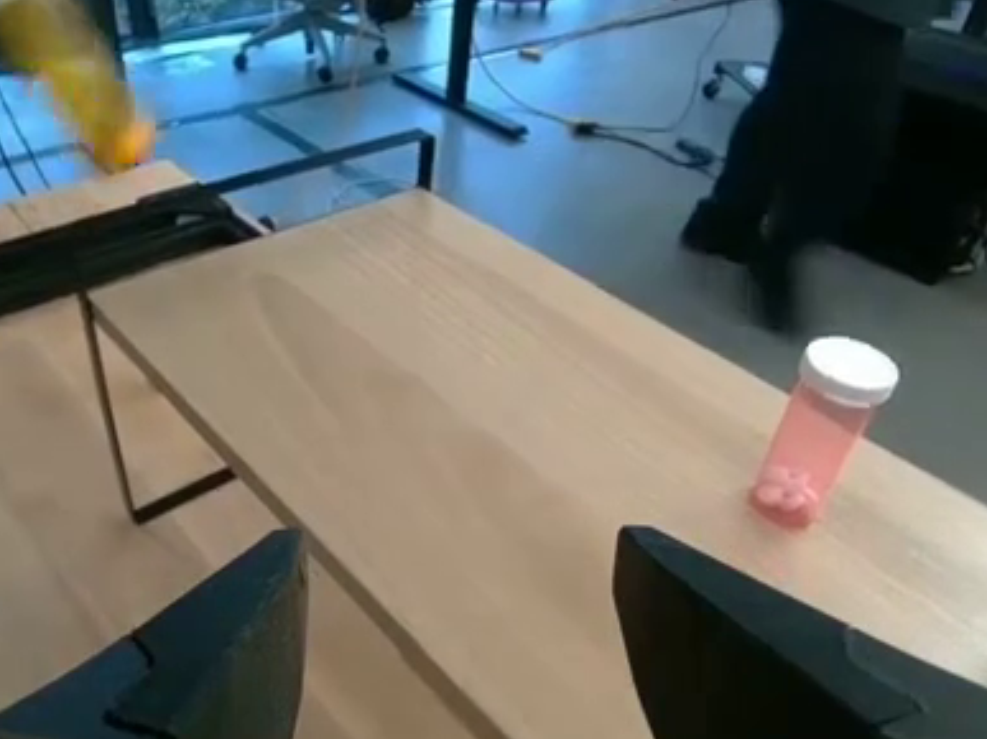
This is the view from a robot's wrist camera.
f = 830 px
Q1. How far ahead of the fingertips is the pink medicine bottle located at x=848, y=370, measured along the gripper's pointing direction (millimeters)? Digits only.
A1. 139

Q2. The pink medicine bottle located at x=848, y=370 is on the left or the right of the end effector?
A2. right

